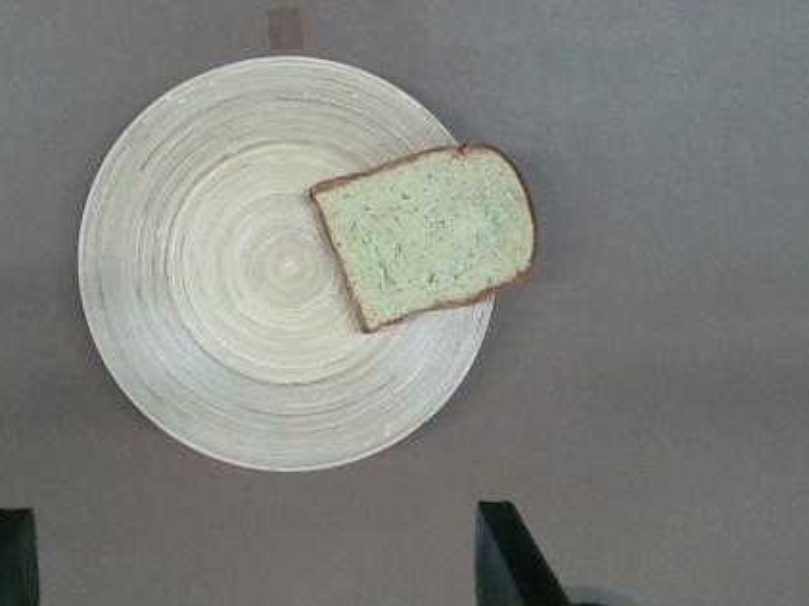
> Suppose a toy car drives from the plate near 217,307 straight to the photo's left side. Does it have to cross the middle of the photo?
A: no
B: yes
A
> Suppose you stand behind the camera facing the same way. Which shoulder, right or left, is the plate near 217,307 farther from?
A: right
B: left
A
